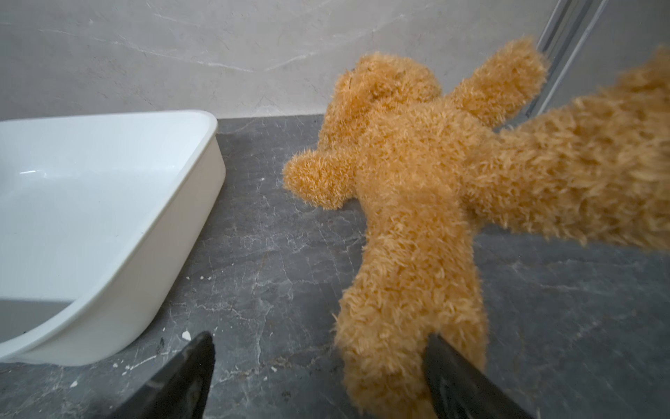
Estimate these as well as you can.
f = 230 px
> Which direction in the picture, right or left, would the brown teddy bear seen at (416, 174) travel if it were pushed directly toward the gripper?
left
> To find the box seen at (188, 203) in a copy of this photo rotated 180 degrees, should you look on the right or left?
right
